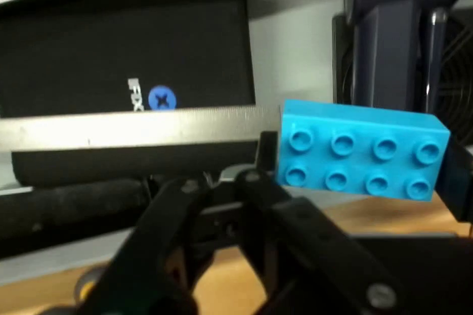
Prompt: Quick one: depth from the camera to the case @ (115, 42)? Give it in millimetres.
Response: about 271 mm

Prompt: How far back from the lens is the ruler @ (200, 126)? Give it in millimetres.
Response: about 283 mm

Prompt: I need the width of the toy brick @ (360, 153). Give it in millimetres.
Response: about 36 mm

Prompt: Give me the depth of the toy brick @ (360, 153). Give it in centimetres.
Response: about 14.5 cm

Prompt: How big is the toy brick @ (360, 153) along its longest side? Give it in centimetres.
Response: about 6.5 cm

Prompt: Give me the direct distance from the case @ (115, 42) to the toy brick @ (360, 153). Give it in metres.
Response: about 0.213 m

